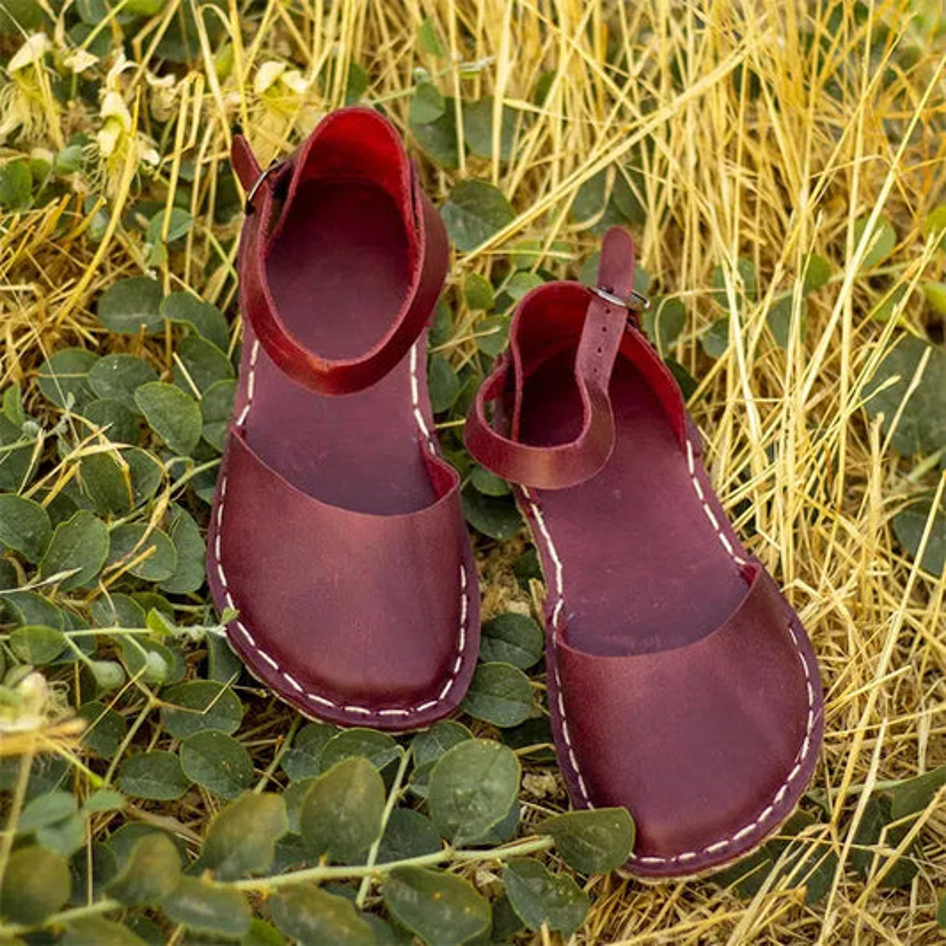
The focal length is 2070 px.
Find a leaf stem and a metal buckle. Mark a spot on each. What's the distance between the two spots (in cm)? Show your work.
Leaf stem: pixel (389, 867), depth ≈ 68.7 cm
Metal buckle: pixel (623, 302), depth ≈ 80.6 cm
Gap in the image plane ≈ 21.5 cm
Depth gap = 80.6 - 68.7 = 11.9 cm
Distance = √(gap in the image plane² + depth gap²) = √(21.5² + 11.9²) = 24.6 cm
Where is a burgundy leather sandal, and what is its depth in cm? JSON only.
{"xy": [648, 586], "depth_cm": 81.1}
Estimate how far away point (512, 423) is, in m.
0.826
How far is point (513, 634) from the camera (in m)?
0.816
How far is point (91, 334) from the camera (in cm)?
87.2
